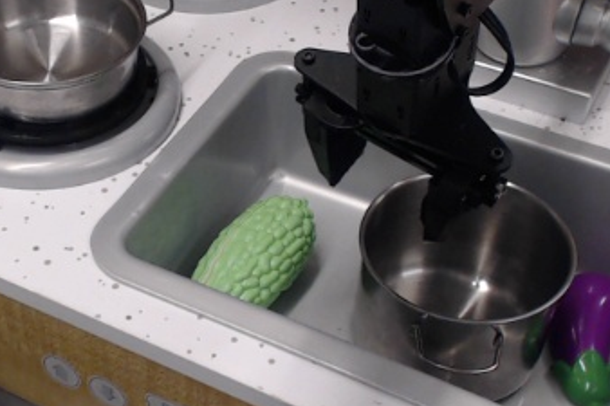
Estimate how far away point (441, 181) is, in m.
0.450
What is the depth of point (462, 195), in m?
0.450
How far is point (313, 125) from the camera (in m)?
0.481
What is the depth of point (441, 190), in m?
0.452
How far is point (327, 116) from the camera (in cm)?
47.7
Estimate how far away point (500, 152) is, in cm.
43.6
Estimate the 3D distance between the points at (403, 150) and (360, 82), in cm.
4.4
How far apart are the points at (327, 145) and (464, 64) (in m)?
0.070
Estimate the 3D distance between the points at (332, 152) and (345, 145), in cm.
1.1
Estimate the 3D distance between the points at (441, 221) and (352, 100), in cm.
6.5
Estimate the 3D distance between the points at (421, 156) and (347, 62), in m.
0.051
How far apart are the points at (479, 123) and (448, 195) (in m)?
0.032
